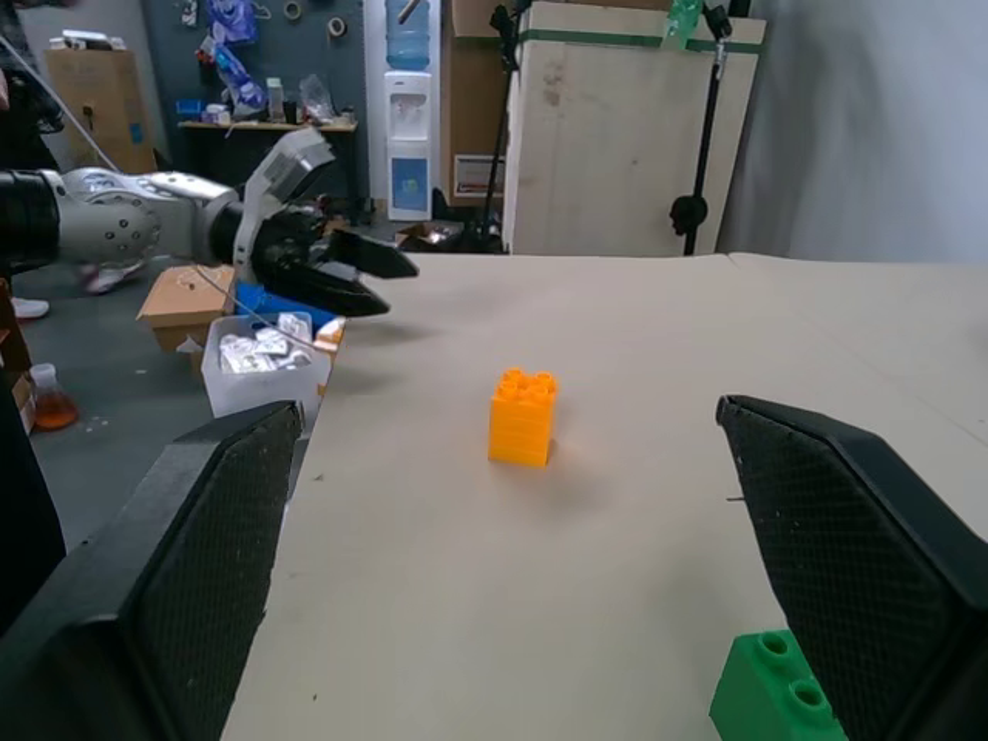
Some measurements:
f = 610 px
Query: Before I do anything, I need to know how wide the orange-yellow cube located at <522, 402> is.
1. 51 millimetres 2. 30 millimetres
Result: 2
